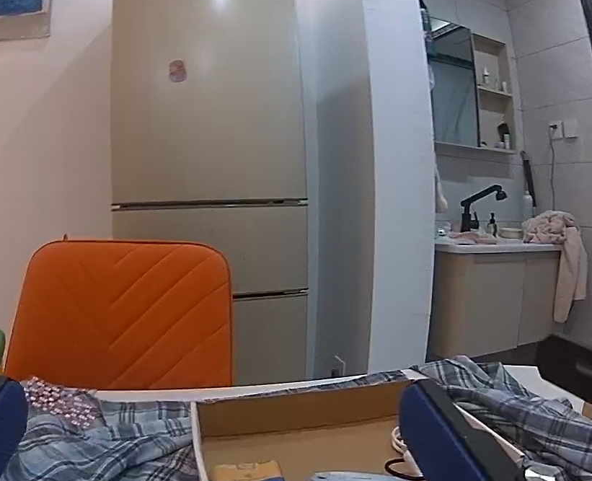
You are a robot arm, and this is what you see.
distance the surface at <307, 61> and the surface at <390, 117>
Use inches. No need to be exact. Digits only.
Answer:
22
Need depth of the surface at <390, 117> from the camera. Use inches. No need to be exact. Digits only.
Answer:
54
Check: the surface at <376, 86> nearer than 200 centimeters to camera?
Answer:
yes
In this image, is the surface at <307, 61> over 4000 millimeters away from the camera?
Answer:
no
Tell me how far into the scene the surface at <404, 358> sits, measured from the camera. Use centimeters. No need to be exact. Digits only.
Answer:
145
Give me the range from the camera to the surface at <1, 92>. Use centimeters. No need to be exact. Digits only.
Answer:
132
